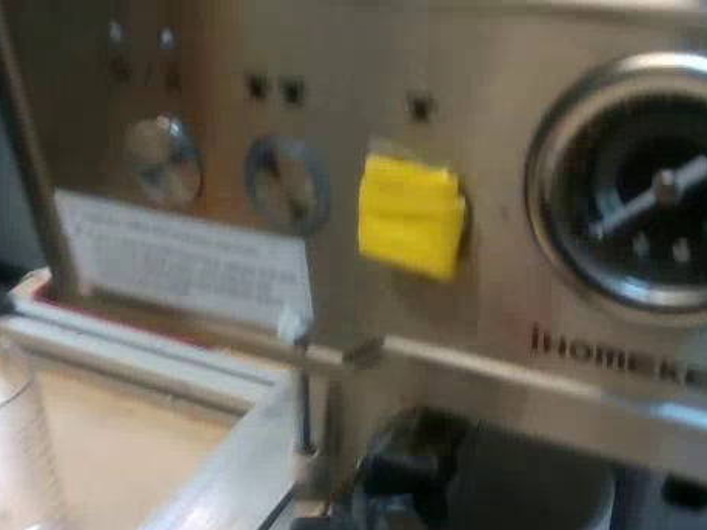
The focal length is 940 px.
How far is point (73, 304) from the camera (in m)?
0.278
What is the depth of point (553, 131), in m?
0.167
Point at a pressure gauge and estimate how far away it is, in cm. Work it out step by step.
Location: (673, 181)
Opposite edges: (672, 54), (672, 322)
Apparent span = 322 - 54 = 268 px
Real span ≈ 4.8 cm
Distance from the camera = focal length · real span / apparent span = 940 · 4.8 / 268 = 16.8 cm
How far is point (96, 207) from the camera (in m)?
0.247
